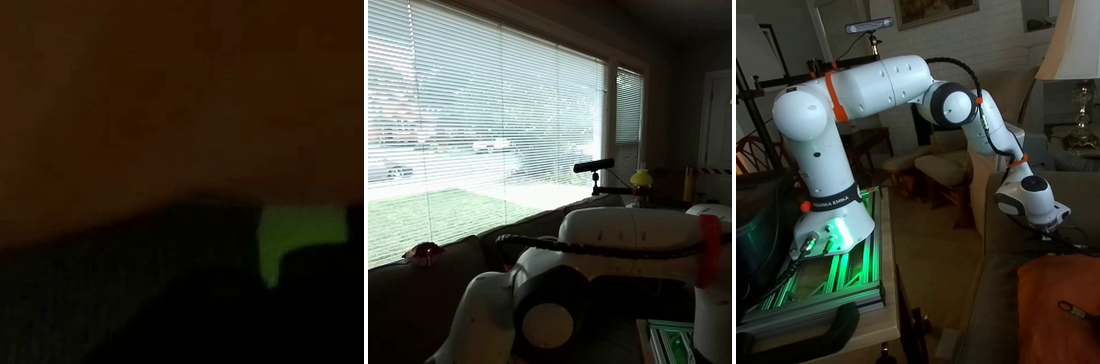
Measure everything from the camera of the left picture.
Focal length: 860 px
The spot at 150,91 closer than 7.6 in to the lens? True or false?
True.
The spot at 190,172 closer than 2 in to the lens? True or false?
False.
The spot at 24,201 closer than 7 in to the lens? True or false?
True.
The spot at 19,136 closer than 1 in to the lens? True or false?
False.
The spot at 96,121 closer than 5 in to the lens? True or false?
True.
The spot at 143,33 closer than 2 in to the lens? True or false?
False.
